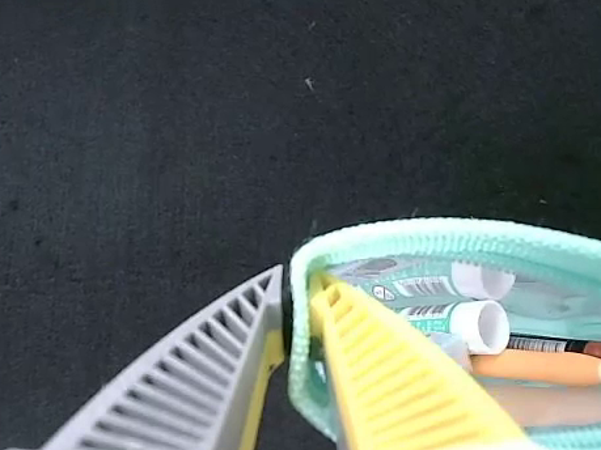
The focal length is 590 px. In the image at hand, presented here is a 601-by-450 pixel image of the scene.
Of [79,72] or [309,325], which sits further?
[79,72]

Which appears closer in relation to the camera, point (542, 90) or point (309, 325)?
point (309, 325)

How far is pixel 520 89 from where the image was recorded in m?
0.292

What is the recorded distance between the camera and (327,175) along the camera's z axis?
29.2 cm

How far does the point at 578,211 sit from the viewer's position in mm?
285

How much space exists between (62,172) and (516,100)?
229 millimetres

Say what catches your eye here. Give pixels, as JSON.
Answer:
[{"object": "white tube", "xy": [475, 321]}, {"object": "pouch", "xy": [534, 249]}, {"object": "orange pencil", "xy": [547, 368]}]

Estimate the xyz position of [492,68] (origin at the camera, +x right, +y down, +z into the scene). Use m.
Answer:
(0.097, -0.079, 0.293)

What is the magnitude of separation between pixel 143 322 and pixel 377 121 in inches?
5.90

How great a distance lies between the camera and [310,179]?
29.3 centimetres

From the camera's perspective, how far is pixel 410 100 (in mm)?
294

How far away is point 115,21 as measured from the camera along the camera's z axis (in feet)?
1.005

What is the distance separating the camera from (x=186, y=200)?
29.5 centimetres

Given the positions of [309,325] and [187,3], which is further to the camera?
[187,3]

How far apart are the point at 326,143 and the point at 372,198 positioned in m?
0.036

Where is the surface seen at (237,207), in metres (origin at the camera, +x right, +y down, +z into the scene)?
(-0.031, -0.009, 0.293)

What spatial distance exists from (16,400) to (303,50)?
0.217 m

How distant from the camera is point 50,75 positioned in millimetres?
305
